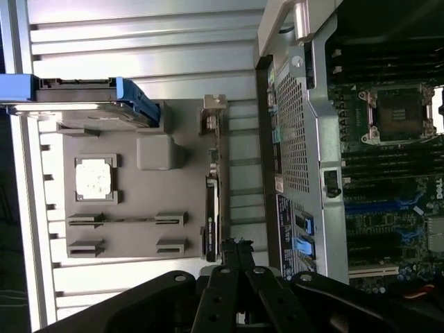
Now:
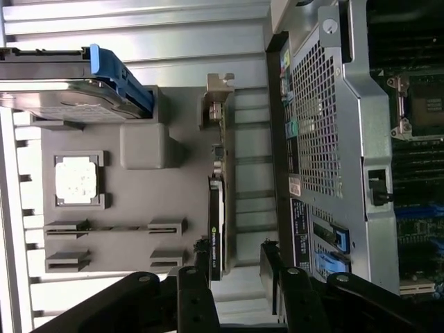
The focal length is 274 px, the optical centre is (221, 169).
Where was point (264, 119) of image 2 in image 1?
[254, 127]
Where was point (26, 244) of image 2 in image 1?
[49, 234]
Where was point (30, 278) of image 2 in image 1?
[52, 263]
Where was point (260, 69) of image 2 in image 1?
[250, 83]
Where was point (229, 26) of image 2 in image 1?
[224, 46]
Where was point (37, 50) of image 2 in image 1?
[75, 80]
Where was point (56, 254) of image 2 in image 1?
[76, 242]
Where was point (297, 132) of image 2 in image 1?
[280, 139]
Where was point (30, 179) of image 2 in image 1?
[52, 178]
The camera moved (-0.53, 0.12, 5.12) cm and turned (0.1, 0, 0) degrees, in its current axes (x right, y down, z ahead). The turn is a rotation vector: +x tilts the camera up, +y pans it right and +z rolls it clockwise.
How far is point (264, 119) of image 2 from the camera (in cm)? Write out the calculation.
Same point in image 1: (254, 127)
Lens distortion: small
With the camera's turn undone = (254, 127) rotated by (-0.1, 0, 0) degrees = (254, 127)
Disparity in x = 254 - 264 = -10 px
Pixels from centre = 254 - 221 = 33 px
Depth = (focal length * move right - pixels from centre * move ahead) / disparity = (274 * (-0.53) - 33 * 5.12) / (-10) = (-145.22 - 168.96) / (-10) = -314.18 / (-10) = 31.4 cm
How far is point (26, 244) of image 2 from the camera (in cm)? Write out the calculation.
Same point in image 1: (49, 234)
Lens distortion: small
With the camera's turn undone = (49, 234) rotated by (-0.1, 0, 0) degrees = (49, 235)
Disparity in x = 49 - 26 = 23 px
Pixels from centre = 49 - 221 = -172 px
Depth = (focal length * move right - pixels from centre * move ahead) / disparity = (274 * (-0.53) - (-172) * 5.12) / 23 = (-145.22 - (-880.64)) / 23 = 735.42 / 23 = 32.0 cm
